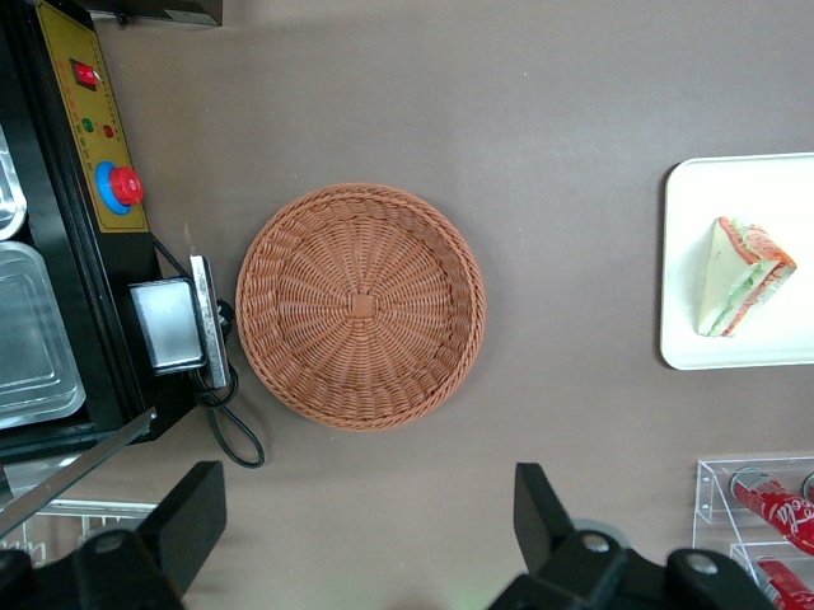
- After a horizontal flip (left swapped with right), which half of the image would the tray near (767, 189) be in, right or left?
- Left
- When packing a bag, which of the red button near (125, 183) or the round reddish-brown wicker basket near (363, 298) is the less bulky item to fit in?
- The red button
